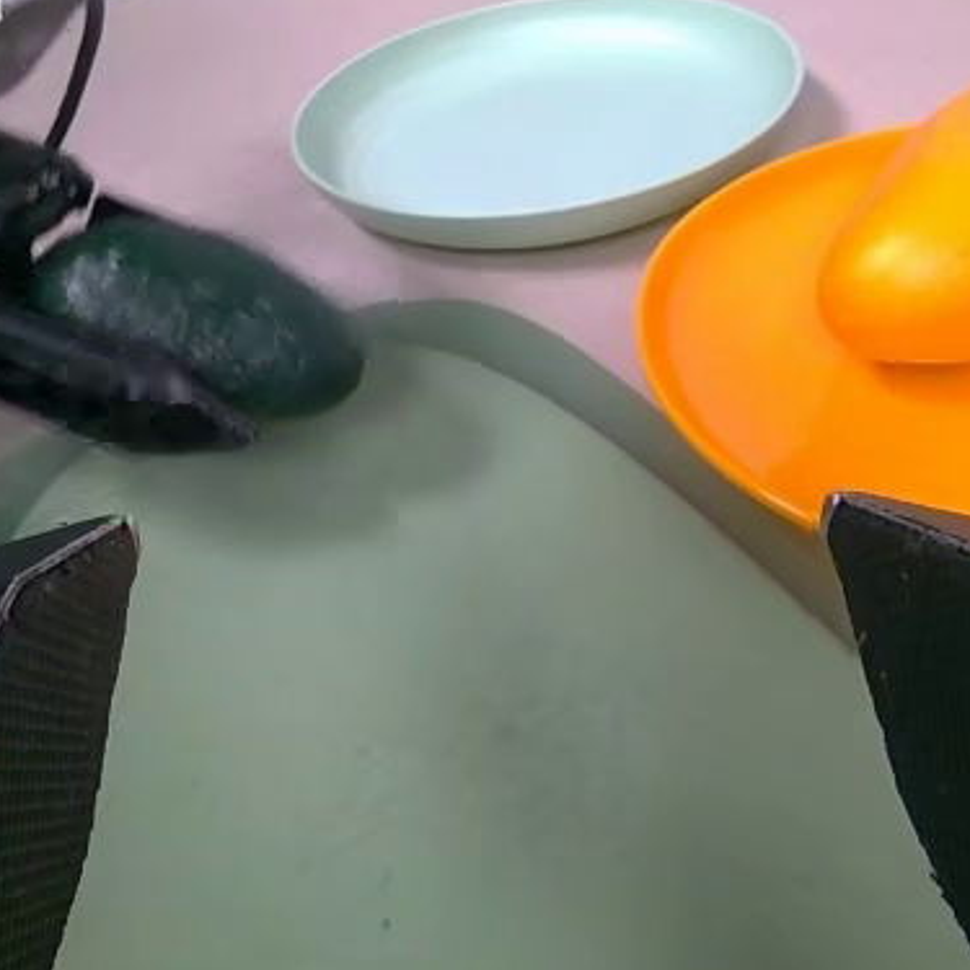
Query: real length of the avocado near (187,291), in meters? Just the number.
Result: 0.080
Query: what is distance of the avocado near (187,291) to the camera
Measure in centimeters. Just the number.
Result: 24.8
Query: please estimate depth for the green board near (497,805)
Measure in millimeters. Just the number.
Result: 199
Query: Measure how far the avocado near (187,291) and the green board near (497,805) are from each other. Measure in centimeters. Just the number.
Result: 13.9
